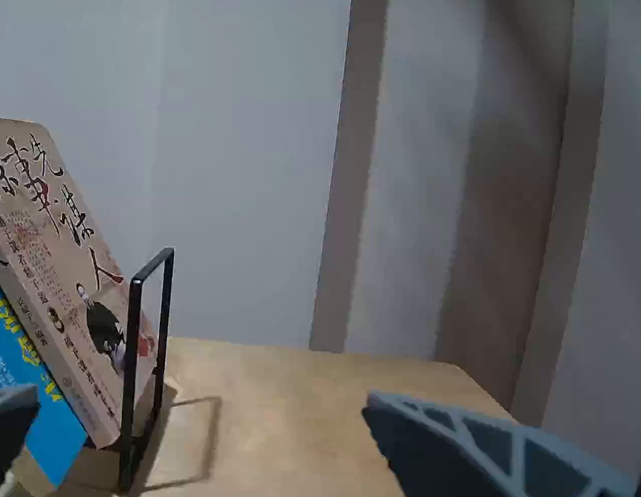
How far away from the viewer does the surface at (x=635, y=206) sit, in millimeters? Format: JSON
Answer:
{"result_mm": 1573}
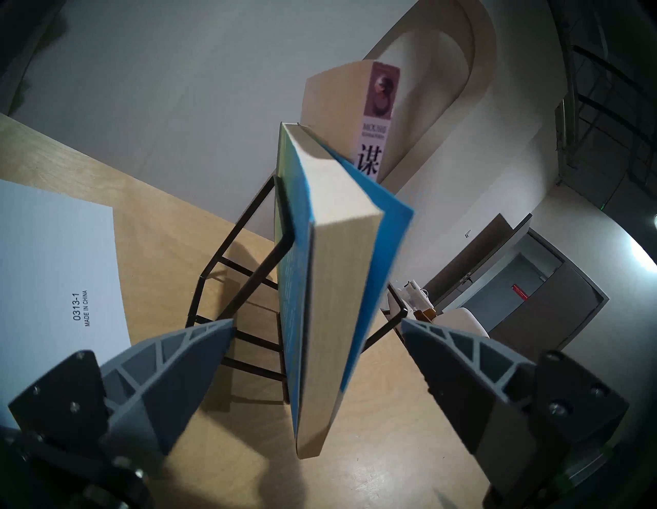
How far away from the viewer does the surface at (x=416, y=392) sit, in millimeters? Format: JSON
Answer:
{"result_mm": 402}
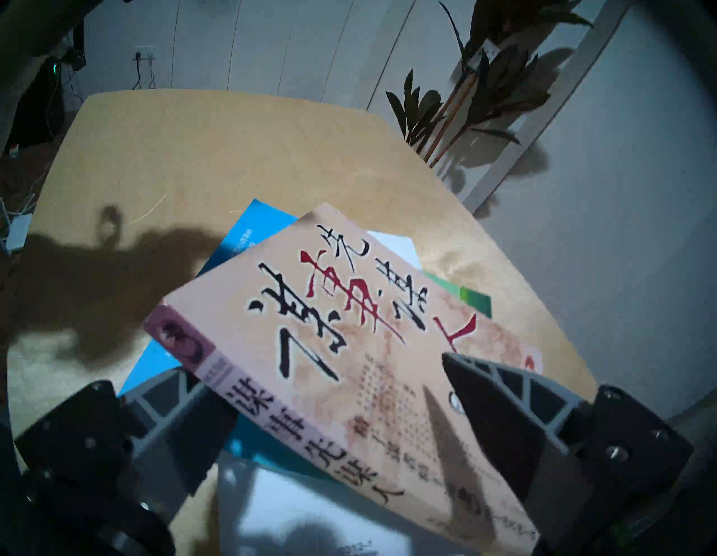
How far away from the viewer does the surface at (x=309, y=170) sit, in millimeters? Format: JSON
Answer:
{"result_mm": 379}
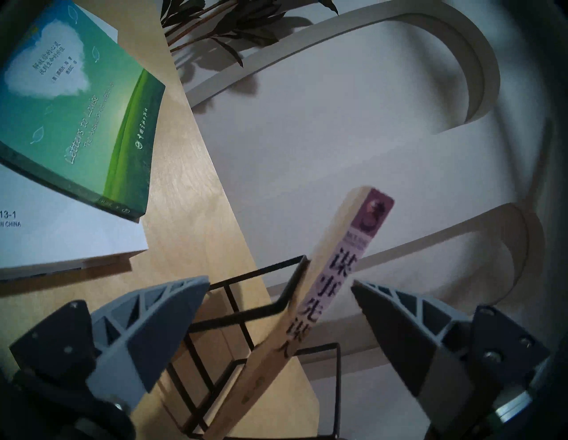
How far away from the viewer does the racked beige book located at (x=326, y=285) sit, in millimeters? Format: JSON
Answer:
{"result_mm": 100}
